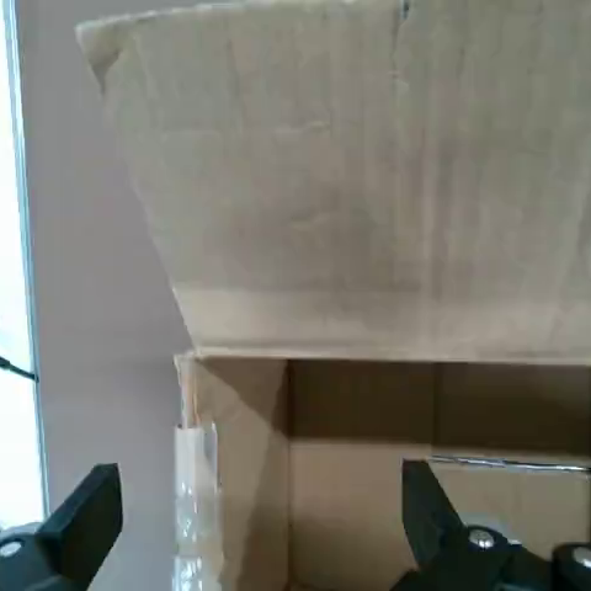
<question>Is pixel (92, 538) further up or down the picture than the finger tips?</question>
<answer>down</answer>
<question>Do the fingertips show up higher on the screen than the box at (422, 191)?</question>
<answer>no</answer>
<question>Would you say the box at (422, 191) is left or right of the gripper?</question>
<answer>right</answer>
